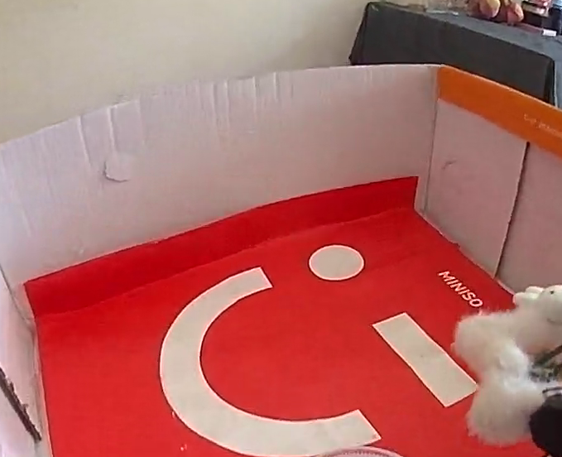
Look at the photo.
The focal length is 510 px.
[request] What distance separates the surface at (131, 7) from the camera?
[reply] Roughly 1129 millimetres.
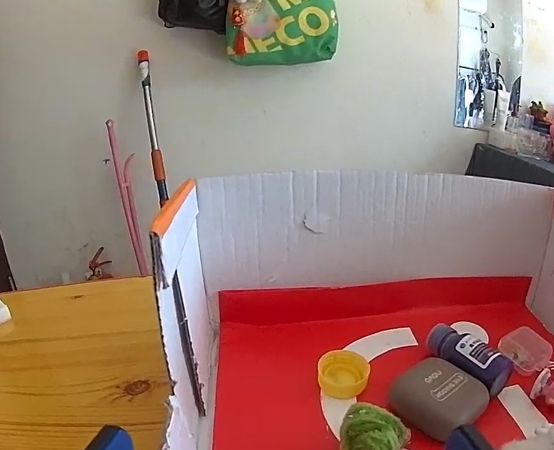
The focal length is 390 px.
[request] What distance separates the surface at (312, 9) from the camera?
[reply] Roughly 979 millimetres.
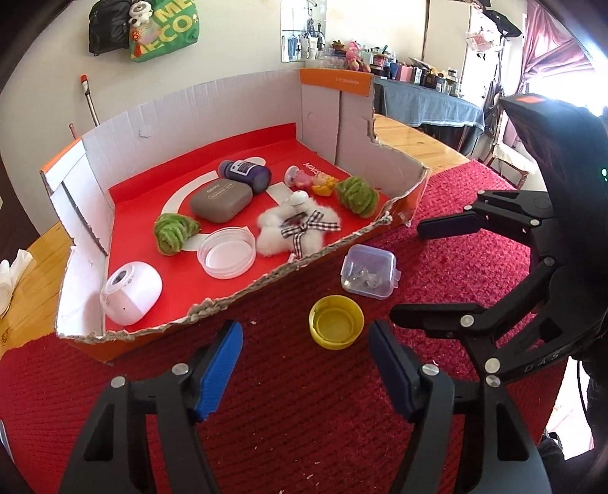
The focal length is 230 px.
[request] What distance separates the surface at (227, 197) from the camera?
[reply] Roughly 183 millimetres.
